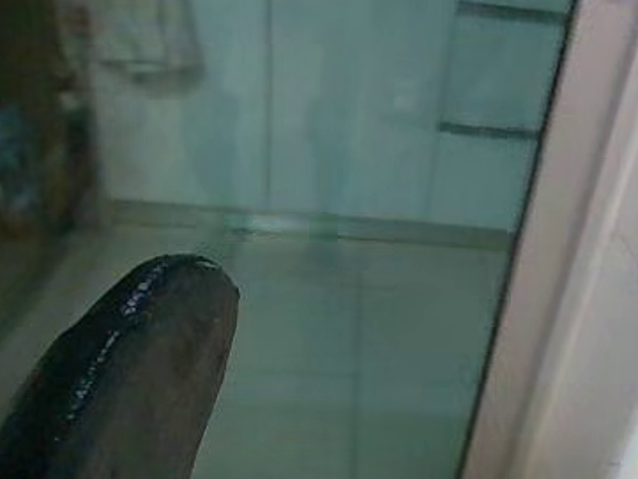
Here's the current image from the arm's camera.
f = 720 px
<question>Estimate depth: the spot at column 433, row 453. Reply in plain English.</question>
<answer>From the viewpoint of this photo, the spot at column 433, row 453 is 81.3 centimeters away.</answer>
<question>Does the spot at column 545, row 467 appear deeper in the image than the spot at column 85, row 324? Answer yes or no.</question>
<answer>Yes.</answer>
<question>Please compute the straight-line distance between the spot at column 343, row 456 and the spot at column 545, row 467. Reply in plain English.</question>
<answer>The direct distance between the spot at column 343, row 456 and the spot at column 545, row 467 works out to 25.1 centimeters.</answer>
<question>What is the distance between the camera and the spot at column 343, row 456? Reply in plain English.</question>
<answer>The spot at column 343, row 456 lies at roughly 83.4 centimeters from the camera.</answer>
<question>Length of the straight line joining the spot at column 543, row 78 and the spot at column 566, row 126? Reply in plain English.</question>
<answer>In the real scene, the spot at column 543, row 78 and the spot at column 566, row 126 are separated by 4.0 centimeters, point to point.</answer>
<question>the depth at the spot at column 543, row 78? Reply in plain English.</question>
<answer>Looking through the camera, the spot at column 543, row 78 is about 52.7 centimeters away.</answer>
